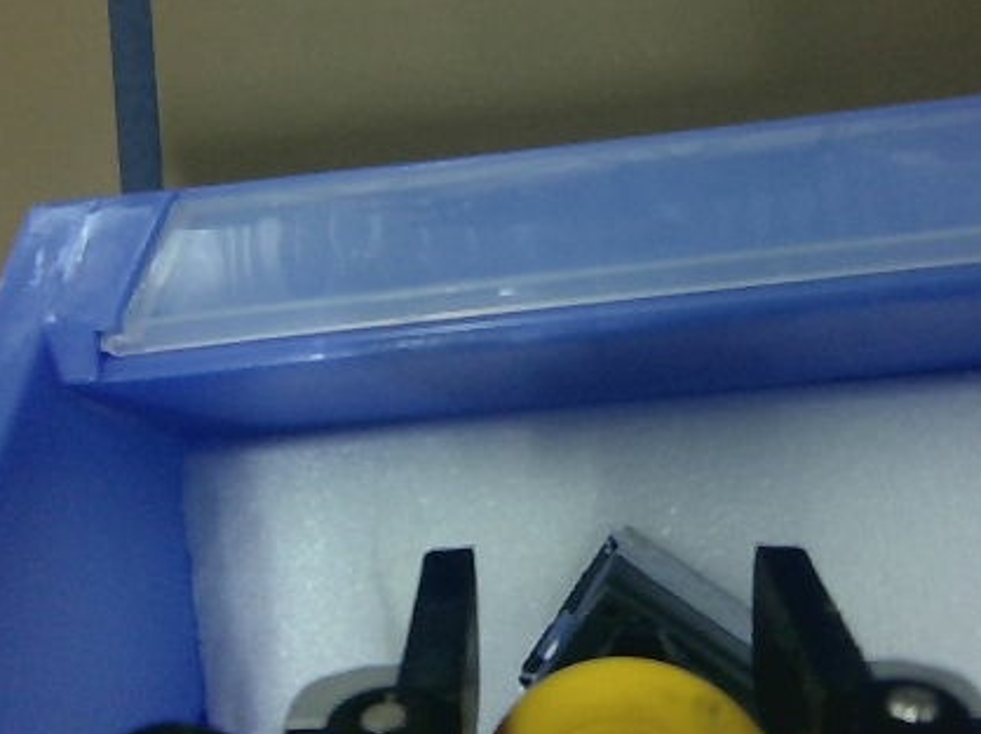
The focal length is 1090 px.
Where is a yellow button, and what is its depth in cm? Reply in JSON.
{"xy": [606, 718], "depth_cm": 12.4}
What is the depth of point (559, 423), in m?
0.21
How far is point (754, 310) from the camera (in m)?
0.17
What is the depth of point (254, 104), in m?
0.24
